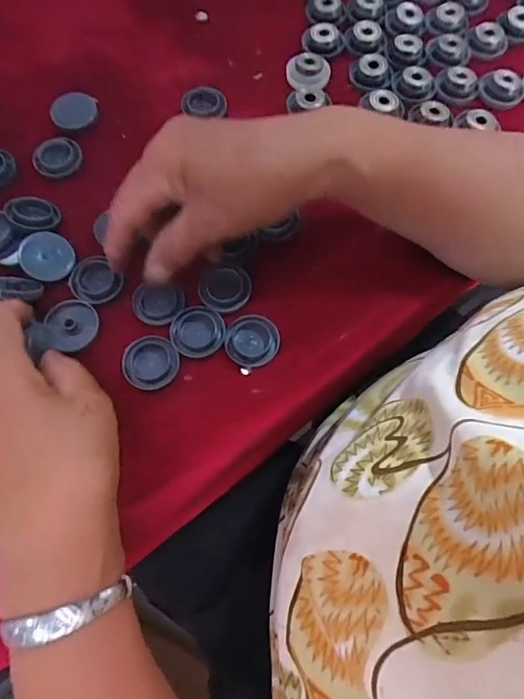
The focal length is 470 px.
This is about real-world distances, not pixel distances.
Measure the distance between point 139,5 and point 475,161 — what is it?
354mm

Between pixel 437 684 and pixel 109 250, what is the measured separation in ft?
0.806

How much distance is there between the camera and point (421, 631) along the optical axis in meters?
0.150

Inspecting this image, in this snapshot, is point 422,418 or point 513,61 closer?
point 422,418

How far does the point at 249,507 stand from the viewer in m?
0.384

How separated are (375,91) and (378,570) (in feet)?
1.084

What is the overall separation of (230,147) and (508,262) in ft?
0.554

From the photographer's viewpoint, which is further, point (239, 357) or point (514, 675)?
point (239, 357)

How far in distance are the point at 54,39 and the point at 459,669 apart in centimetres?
50.7

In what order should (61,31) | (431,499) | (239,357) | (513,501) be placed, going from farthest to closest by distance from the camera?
(61,31) > (239,357) > (431,499) > (513,501)

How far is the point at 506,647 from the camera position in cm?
13.0

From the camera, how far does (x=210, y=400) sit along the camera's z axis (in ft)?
0.926

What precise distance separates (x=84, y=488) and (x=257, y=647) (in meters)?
0.211

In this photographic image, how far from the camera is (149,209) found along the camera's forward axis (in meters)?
0.251

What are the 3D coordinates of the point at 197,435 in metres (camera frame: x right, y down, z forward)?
(-0.038, 0.050, 0.274)

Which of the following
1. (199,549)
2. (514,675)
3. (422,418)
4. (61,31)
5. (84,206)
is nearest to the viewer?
(514,675)

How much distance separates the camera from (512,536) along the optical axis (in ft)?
0.488

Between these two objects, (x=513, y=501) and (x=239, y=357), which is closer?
(x=513, y=501)

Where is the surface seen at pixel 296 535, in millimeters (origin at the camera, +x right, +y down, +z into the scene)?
(16, 85, 217)

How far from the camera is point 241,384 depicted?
286 millimetres

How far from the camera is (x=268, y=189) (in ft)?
0.789

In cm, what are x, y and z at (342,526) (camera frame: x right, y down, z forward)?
(3.5, 7.6, 20.4)

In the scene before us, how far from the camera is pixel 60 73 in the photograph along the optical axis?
1.271 ft
